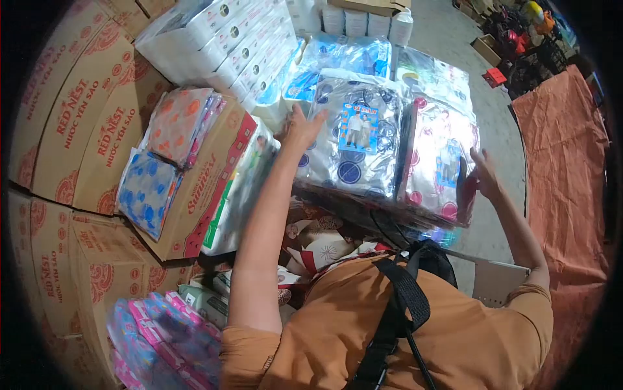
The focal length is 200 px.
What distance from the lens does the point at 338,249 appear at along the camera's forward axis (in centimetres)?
46.7

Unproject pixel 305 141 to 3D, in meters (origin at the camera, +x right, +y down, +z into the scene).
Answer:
(-0.016, -0.091, 0.340)

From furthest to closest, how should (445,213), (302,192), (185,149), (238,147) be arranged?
(302,192), (238,147), (185,149), (445,213)

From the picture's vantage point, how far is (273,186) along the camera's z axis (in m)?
0.301

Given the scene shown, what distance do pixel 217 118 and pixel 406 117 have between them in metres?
0.476

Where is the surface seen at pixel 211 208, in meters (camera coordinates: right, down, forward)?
(-0.309, 0.044, 0.545)

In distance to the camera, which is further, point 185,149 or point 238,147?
point 238,147

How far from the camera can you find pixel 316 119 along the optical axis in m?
0.364

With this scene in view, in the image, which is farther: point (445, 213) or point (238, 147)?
point (238, 147)

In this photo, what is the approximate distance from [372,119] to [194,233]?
0.558m

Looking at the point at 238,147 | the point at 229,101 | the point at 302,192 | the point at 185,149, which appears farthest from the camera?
the point at 302,192

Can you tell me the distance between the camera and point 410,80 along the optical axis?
623 mm

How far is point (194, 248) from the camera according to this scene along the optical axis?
514 millimetres

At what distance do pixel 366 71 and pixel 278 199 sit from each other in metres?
0.660

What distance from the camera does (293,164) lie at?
32.6 cm

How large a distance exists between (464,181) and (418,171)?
0.138m

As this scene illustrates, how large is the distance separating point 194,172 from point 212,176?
6.5 cm

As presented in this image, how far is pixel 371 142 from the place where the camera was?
398mm

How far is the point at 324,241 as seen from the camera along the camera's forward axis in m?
0.485

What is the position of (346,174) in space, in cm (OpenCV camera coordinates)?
(6.2, -3.8, 38.3)

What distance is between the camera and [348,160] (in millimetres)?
389

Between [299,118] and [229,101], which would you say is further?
[229,101]

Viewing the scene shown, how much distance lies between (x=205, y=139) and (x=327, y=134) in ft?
1.021
